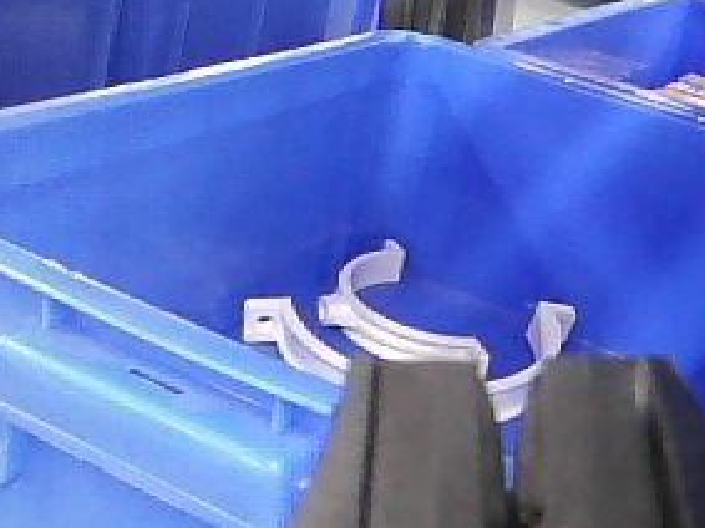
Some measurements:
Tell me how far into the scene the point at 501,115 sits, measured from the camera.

Approximately 28.9 inches.

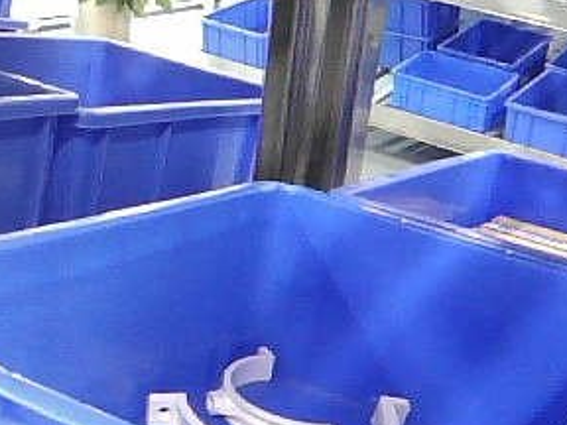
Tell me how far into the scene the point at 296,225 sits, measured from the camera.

Approximately 30.0 inches.

